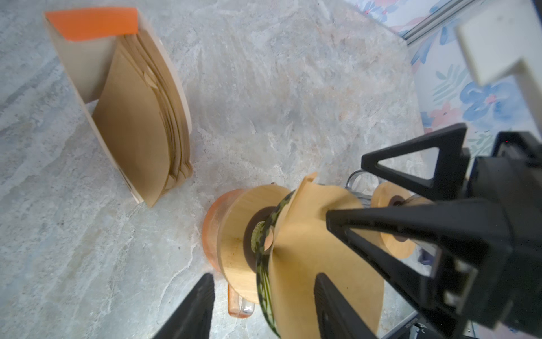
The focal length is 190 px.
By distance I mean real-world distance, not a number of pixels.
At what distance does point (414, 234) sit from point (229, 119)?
0.254m

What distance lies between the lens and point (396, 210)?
0.101 meters

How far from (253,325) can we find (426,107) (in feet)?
2.573

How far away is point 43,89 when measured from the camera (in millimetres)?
192

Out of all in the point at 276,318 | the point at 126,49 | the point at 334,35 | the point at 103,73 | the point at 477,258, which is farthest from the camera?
the point at 334,35

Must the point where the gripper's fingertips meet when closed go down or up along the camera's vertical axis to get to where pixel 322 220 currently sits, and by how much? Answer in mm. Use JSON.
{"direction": "up", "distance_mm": 18}

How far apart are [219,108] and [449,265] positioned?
0.912 ft

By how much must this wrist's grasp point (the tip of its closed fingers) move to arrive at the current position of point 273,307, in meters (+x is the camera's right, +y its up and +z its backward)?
(0.005, -0.019, -0.013)

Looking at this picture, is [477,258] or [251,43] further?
[251,43]

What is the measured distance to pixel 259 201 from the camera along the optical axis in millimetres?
177

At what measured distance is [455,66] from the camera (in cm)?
57.3

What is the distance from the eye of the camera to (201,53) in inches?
10.98

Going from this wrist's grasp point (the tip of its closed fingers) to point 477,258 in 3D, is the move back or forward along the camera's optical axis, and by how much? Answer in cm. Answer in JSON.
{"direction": "back", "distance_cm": 1.9}

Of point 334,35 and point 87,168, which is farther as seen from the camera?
point 334,35

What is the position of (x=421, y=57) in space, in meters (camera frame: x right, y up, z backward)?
(0.526, 0.368, -0.643)

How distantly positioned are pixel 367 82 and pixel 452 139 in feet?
1.276

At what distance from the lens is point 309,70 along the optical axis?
384 millimetres

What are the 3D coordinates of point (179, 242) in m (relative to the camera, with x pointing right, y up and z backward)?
(-0.106, -0.078, -0.230)

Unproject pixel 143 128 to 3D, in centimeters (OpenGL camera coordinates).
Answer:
(-11.8, 4.0, -18.2)

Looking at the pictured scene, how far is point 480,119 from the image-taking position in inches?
20.95

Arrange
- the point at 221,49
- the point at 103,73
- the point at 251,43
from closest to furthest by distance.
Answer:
the point at 103,73 → the point at 221,49 → the point at 251,43

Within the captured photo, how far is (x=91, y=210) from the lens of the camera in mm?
196

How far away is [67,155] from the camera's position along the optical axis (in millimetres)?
193

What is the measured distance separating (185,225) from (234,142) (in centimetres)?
12.5

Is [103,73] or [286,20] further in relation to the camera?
[286,20]

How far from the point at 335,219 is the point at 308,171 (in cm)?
22.1

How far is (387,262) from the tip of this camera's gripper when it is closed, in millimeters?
77
